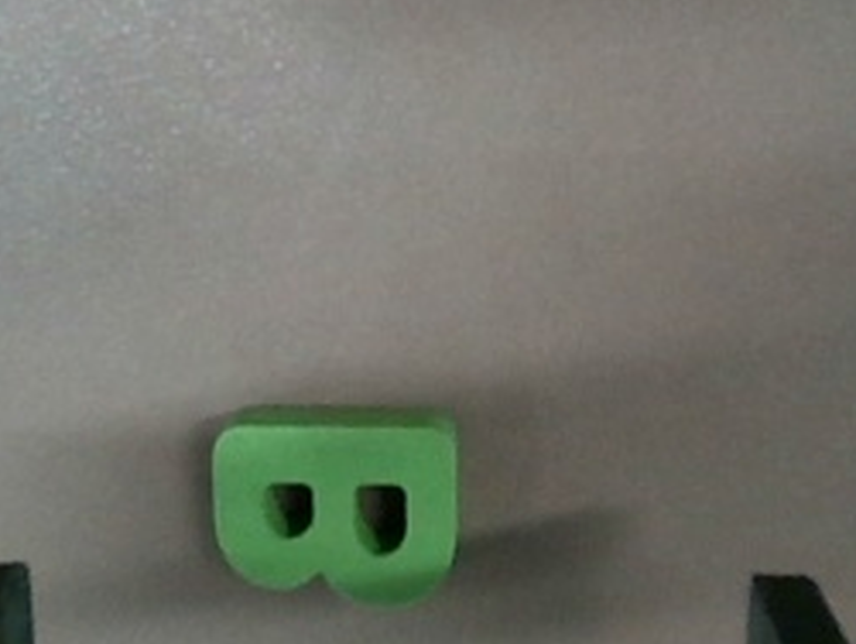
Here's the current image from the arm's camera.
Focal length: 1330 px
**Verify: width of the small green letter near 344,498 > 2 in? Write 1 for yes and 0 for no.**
0

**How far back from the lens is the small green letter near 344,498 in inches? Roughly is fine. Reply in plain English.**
7 in from the camera.

